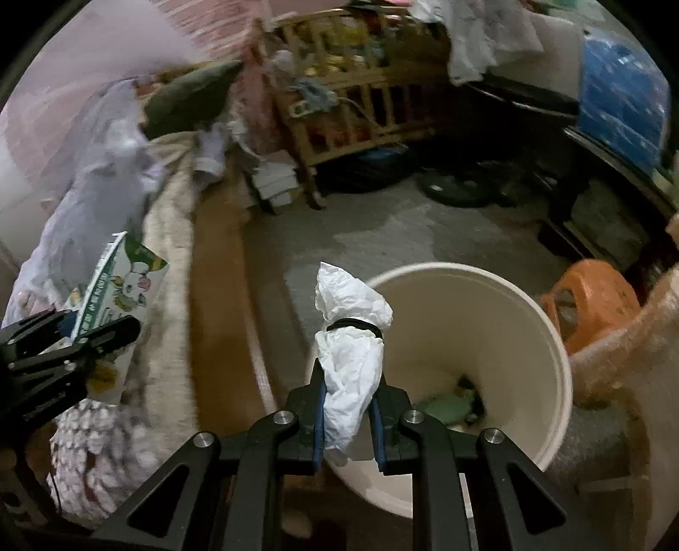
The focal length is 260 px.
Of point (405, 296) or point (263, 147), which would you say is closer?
point (405, 296)

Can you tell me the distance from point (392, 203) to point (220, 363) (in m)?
0.96

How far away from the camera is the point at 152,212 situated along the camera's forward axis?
28.6 centimetres

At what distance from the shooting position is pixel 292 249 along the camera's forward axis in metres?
0.93

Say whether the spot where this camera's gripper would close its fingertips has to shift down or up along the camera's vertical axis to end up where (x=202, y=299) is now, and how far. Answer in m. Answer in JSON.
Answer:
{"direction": "up", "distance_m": 0.038}

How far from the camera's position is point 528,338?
9.64 inches

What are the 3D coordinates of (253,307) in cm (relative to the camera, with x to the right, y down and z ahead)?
(-7.3, 0.6, 21.1)

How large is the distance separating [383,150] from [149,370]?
1.09 meters

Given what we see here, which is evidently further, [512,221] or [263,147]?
[263,147]

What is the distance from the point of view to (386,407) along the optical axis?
8.4 cm

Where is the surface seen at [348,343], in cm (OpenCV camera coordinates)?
(0.3, 1.7, 10.5)

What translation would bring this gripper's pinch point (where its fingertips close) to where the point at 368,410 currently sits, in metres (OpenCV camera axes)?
(0.009, 0.005, -0.038)

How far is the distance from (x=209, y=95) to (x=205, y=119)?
0.07 meters

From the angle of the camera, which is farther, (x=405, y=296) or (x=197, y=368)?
(x=405, y=296)

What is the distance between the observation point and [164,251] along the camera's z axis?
0.25 metres

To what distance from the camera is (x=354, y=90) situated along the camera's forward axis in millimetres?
729

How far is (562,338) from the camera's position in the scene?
1.516 ft

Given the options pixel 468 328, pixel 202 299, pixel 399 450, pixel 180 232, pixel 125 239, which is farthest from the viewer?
pixel 468 328

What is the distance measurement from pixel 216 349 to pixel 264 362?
0.04m

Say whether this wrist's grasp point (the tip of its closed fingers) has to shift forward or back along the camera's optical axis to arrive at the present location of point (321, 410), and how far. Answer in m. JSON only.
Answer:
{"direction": "back", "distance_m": 0.045}

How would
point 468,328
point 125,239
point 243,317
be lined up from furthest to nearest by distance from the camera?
point 468,328 > point 243,317 > point 125,239

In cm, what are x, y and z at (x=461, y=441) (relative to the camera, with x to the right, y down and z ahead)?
(3.7, 4.4, 6.7)

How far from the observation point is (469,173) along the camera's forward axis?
95.4 centimetres

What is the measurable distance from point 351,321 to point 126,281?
0.484ft

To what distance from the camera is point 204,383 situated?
0.17 meters

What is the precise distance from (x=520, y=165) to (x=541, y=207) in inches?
8.20

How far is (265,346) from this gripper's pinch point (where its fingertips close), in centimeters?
8.3
